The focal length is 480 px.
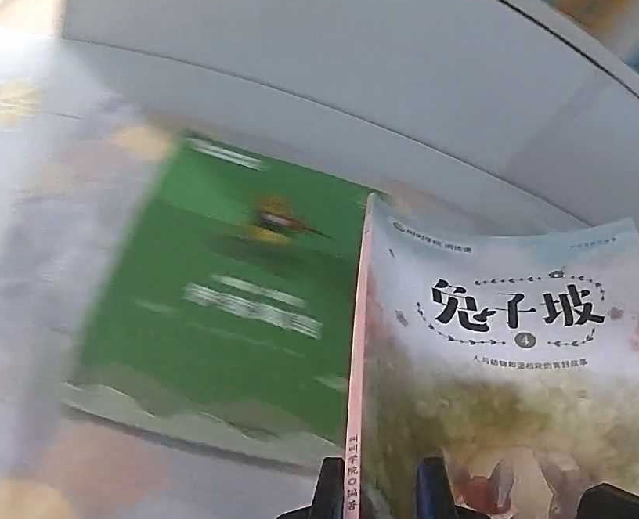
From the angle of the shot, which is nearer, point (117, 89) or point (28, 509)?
point (28, 509)

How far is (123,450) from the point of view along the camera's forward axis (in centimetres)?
19.6

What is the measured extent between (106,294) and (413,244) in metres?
0.16

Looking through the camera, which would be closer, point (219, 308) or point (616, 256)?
point (616, 256)

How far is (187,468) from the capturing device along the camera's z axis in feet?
0.66

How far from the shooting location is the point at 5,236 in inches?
9.58

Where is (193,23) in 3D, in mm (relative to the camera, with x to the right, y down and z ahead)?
(-123, -225, 406)

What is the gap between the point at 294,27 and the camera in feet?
1.34

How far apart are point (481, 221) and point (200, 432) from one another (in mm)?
323

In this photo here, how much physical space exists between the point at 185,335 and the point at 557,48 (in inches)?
16.04

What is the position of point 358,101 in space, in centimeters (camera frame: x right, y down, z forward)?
(3.5, -15.9, 46.4)

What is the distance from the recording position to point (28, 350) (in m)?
0.21

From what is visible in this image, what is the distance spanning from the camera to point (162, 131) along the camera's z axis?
0.35 metres

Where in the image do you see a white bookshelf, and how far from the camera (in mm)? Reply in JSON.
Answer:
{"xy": [386, 45], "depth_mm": 416}

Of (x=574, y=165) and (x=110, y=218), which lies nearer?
(x=110, y=218)

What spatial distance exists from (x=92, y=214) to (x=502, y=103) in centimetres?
38.5

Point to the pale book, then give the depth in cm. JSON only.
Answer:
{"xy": [526, 391], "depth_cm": 17.4}

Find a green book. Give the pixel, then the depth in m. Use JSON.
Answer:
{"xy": [229, 295], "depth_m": 0.272}

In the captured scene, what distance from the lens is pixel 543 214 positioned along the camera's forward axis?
50.2cm

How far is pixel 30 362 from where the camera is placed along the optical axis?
20.4 centimetres
